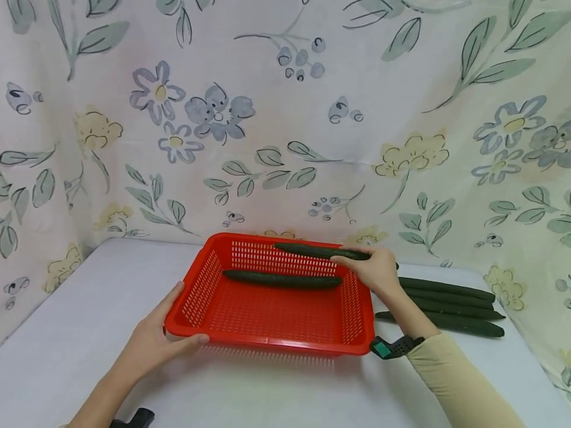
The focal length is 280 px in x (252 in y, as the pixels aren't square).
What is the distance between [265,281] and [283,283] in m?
0.041

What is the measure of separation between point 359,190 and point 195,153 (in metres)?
0.336

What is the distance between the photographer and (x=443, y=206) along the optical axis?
1.960ft

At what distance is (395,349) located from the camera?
0.399 meters

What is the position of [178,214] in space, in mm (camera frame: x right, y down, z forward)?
(-251, 0, 666)

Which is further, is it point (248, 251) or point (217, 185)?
point (248, 251)

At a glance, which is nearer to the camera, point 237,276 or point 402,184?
point 402,184

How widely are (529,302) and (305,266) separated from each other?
1.577ft

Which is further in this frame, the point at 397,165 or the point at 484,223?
the point at 484,223

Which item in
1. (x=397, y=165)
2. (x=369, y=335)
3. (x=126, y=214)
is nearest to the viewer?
(x=369, y=335)

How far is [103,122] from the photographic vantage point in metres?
0.505

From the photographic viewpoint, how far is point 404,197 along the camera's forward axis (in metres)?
0.584

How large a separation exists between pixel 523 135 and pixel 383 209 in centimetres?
28.7

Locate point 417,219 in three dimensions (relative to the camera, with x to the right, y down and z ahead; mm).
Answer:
(303, 13, 624)

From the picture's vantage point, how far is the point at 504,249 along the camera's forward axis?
0.642m

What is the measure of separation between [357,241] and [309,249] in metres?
0.202

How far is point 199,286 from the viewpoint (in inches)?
22.00

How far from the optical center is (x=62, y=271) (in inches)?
24.65

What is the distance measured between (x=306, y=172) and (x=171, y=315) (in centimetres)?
37.3

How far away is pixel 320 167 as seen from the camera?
55.6 cm

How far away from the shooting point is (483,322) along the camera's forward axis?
57.2 centimetres

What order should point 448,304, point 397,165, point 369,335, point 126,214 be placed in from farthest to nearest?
point 126,214 > point 448,304 > point 397,165 > point 369,335

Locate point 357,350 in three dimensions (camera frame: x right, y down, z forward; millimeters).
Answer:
(114, 242, 437)
